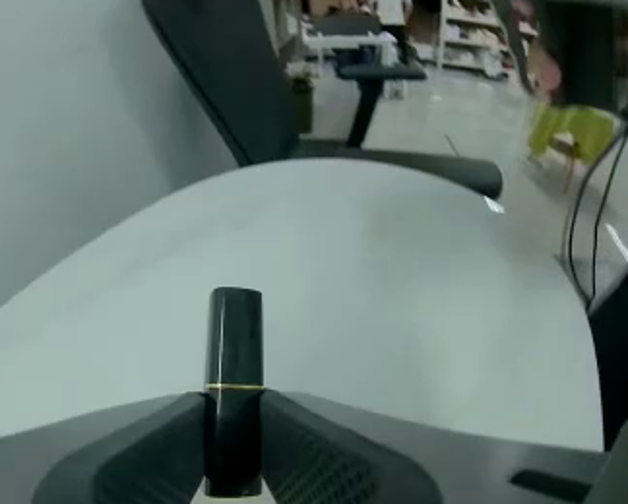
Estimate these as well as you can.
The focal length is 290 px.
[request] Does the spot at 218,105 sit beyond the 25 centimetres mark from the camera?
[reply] yep
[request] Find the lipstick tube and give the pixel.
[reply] 235,363
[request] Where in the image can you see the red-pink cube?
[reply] red-pink cube not visible
